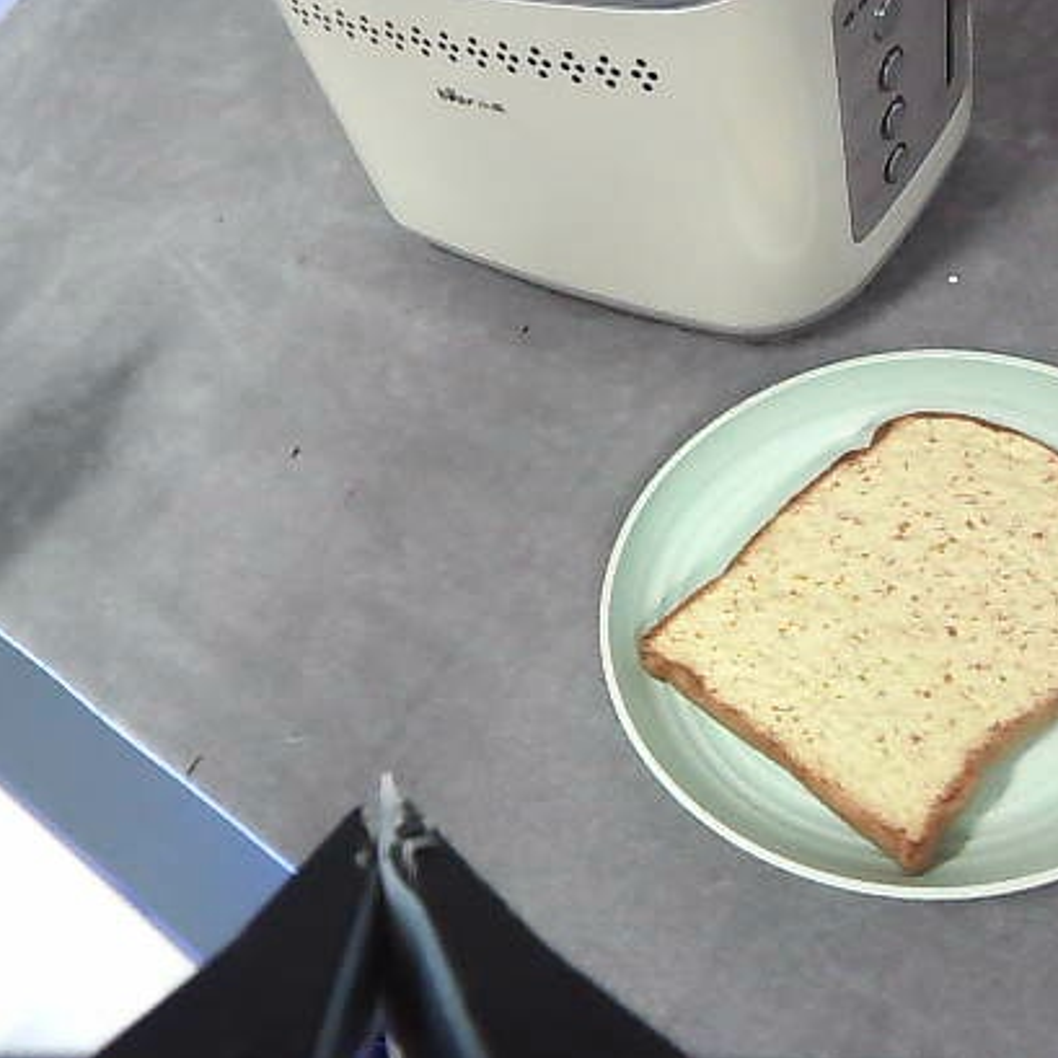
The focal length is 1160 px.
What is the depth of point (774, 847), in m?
0.377
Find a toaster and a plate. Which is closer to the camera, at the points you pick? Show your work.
Toaster: pixel (624, 128), depth ≈ 39.1 cm
Plate: pixel (689, 513), depth ≈ 44.2 cm
Depths: 39.1 < 44.2
Closer to the camera: toaster
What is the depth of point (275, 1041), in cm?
8.1
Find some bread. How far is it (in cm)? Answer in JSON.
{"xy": [906, 624], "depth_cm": 38.3}
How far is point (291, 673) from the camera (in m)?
0.496
